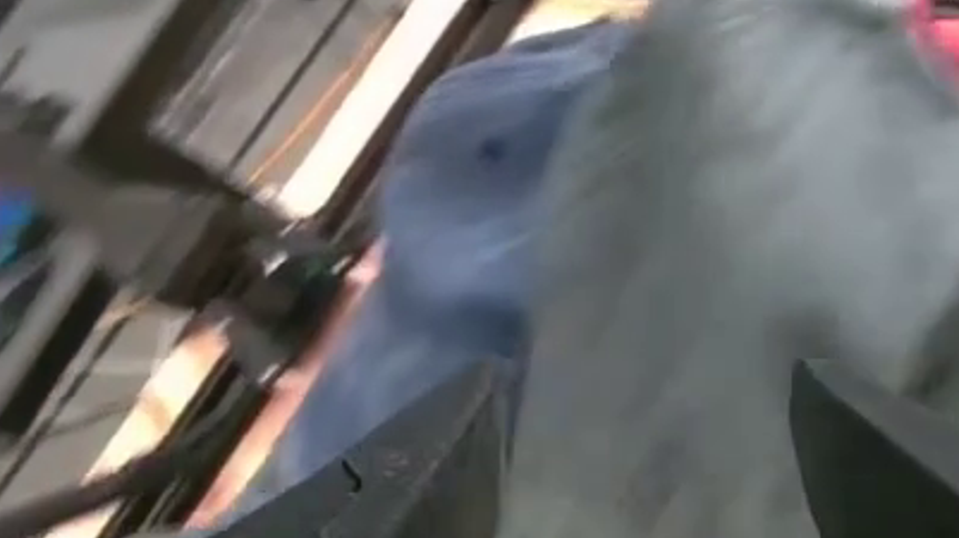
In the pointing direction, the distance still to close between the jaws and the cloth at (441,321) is 16.3 centimeters.
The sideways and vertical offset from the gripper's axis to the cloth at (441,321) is 6.4 centimeters to the left and 6.9 centimeters down.
